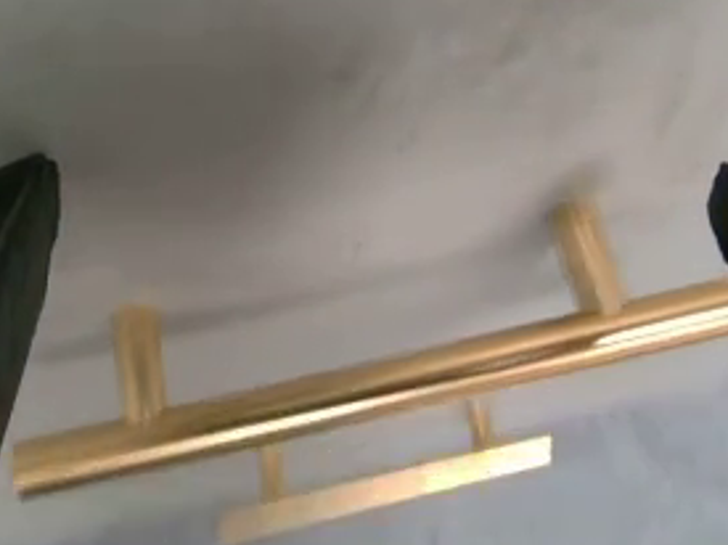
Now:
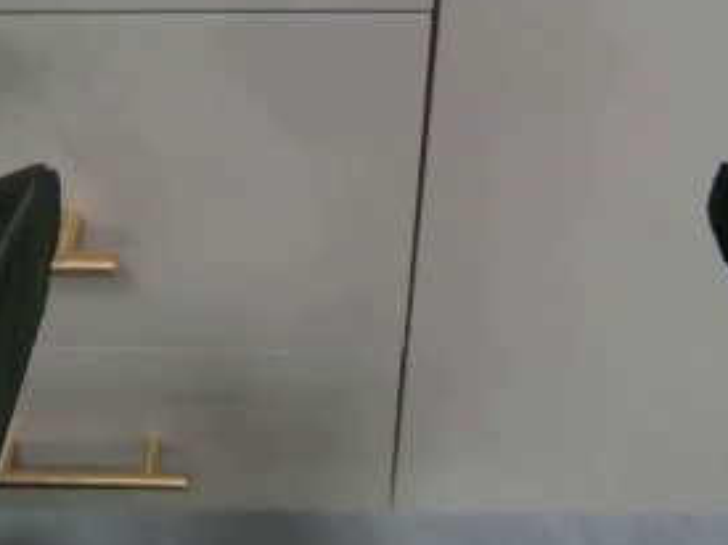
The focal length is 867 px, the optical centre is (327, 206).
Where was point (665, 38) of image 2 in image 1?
out of view
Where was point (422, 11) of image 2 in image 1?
out of view
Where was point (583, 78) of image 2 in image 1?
out of view
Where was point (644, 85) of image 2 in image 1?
out of view
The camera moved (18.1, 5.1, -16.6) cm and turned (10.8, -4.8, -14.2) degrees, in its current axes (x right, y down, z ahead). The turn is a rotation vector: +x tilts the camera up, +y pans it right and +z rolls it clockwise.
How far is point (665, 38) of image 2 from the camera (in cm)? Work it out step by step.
Match in image 1: out of view, so can't triangulate
Estimated depth ≈ 36.7 cm
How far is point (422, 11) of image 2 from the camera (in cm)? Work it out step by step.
Match in image 1: out of view, so can't triangulate
Estimated depth ≈ 35.0 cm
